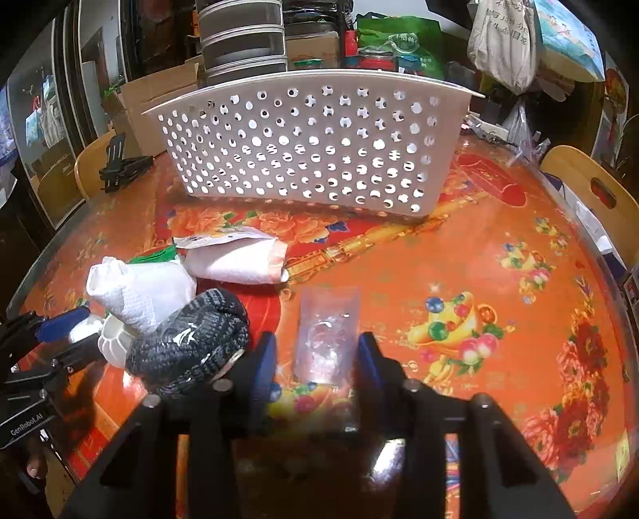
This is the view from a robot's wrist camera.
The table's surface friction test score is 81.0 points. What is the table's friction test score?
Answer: 81.0 points.
Please tell me the depth of the point at (x=164, y=375) as seen from the camera. (in centimeters) Roughly is fine. Use a full sentence.
Answer: Looking through the camera, the point at (x=164, y=375) is about 8 cm away.
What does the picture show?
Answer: A round table with a colourful fruit-and-flower covering holds a pale perforated basket, some bundled cloth items and a clear packet, with black gripper parts in the foreground.
What depth does the camera see the white perforated basket seen at (x=311, y=143) at in centimeters? Roughly is fine. Use a full sentence.
Answer: The camera sees the white perforated basket seen at (x=311, y=143) at a depth of 16 cm.
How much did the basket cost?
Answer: The photo can't tell me what the basket cost.
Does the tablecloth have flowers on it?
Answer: Yes, it does.
